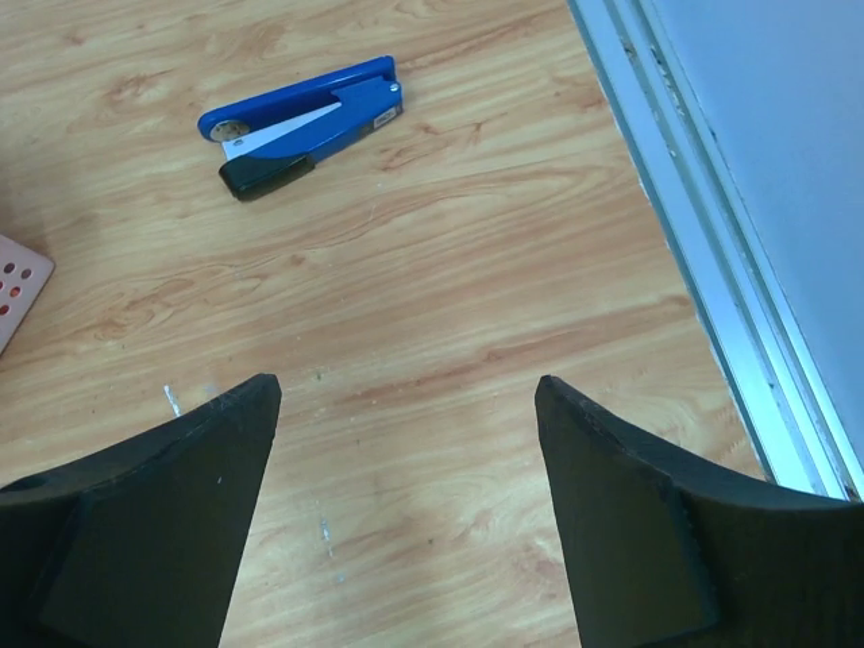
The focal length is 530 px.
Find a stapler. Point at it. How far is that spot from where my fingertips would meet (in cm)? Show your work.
Where the fingertips would meet: pixel (405, 390), depth: about 14.9 cm
Stapler: pixel (277, 134), depth: about 38.5 cm
Forward = object depth - fingertip depth = 38.5 - 14.9 = 23.6 cm
Right of the fingertips: about -10.4 cm
Down from the fingertips: about -15.7 cm
Total distance = sqrt(forward^2 + right^2 + down^2) = sqrt(23.6^2 + (-10.4)^2 + (-15.7)^2) = 30.2 cm
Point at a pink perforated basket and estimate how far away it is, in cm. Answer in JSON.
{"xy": [24, 270], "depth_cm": 37.3}
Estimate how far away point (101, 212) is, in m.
0.41
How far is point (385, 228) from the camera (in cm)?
39.3
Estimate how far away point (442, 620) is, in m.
0.34
